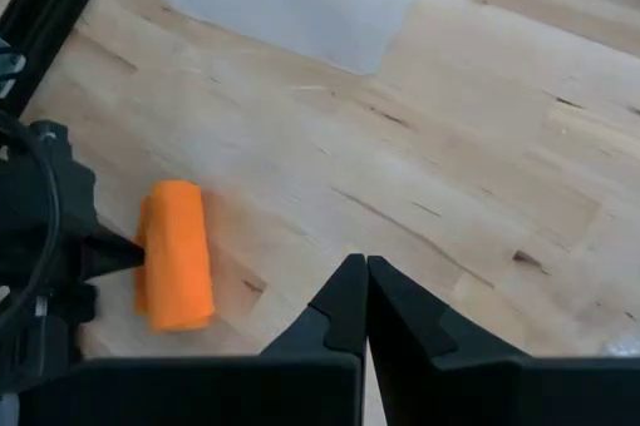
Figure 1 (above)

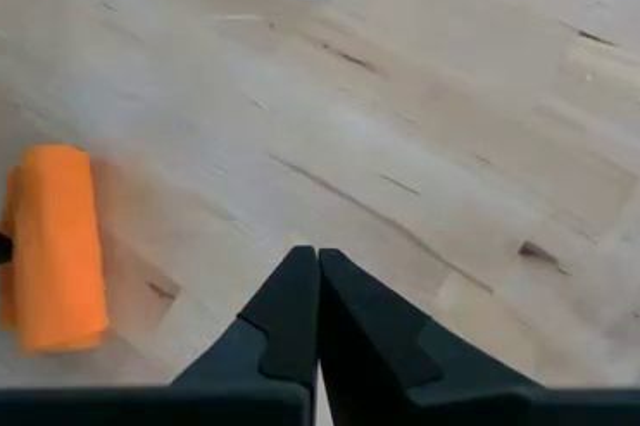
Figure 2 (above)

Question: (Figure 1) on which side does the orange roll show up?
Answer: Left.

